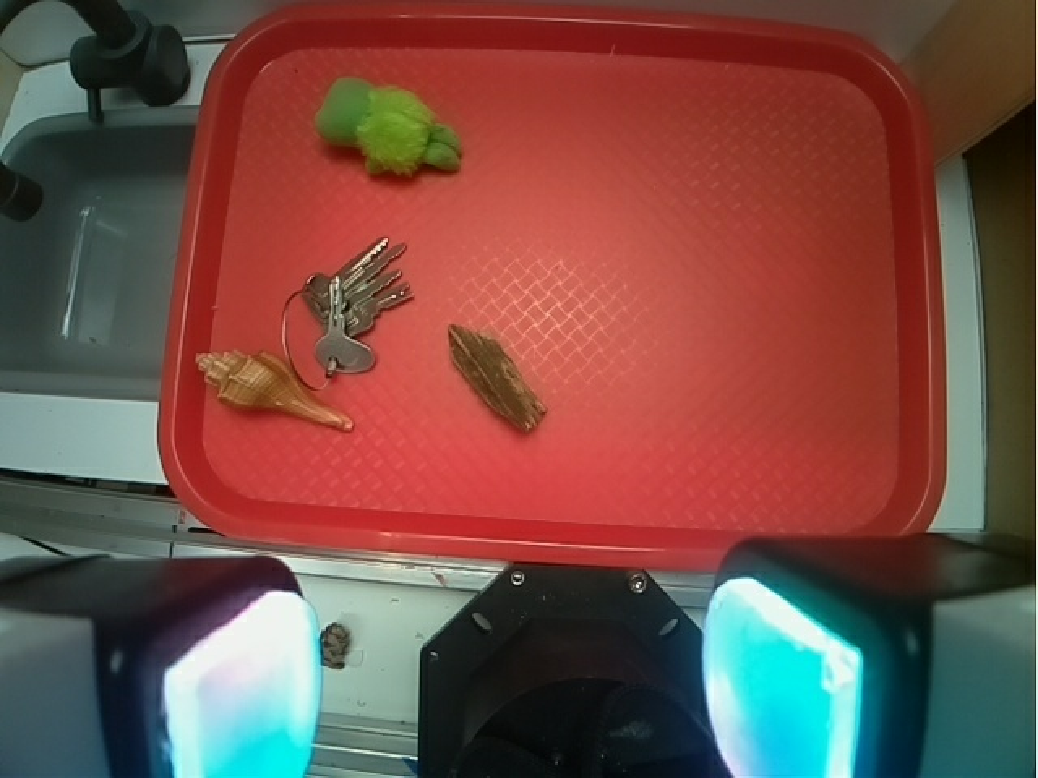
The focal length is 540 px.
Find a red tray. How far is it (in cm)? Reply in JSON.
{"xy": [730, 243], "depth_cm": 29.3}
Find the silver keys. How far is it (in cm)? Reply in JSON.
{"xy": [349, 302], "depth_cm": 29.2}
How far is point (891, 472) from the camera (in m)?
0.277
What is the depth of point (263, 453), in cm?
29.4
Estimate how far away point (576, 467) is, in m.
0.285
